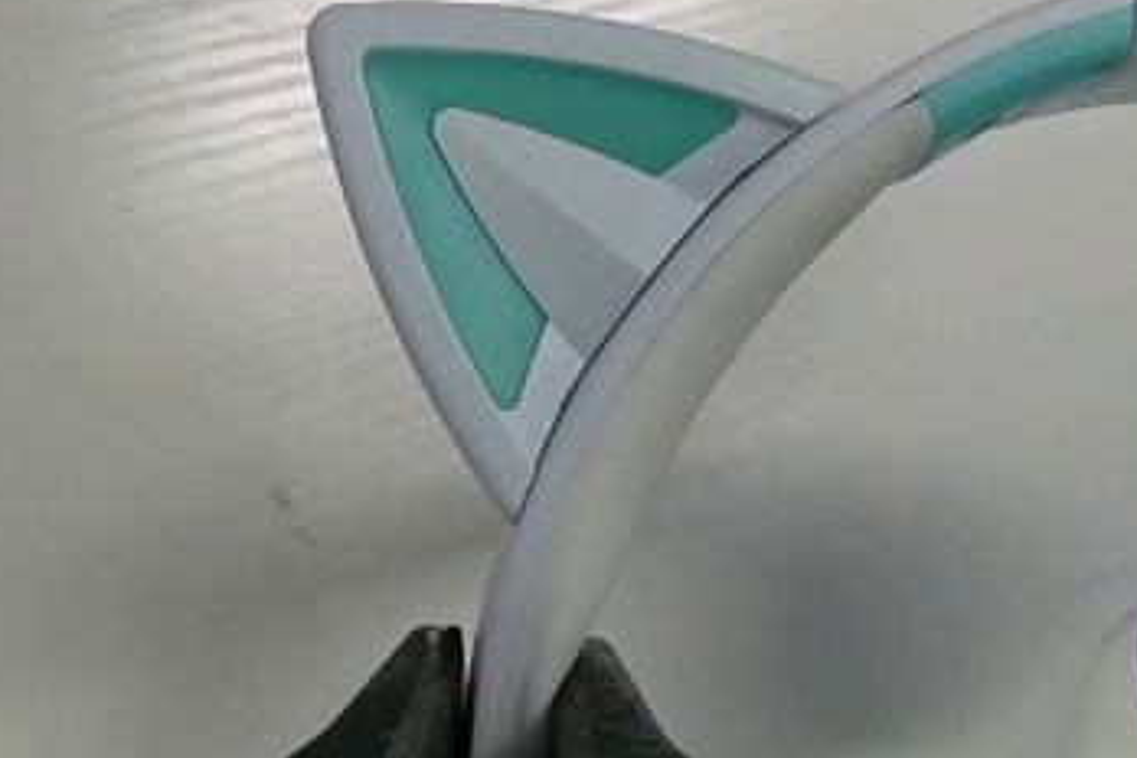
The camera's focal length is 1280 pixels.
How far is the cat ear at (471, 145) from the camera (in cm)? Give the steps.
Actual size ~ 4.1 cm
Edge pixels: (316, 24), (646, 281)
Size in the image = sqrt((646 - 316)**2 + (281 - 24)**2) = 418 px
Depth = focal length * actual size / size in the image = 1280 * 4.1 / 418 = 12.6 cm
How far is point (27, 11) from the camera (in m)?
0.225
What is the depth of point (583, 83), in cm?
12.3
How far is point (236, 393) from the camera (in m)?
0.237
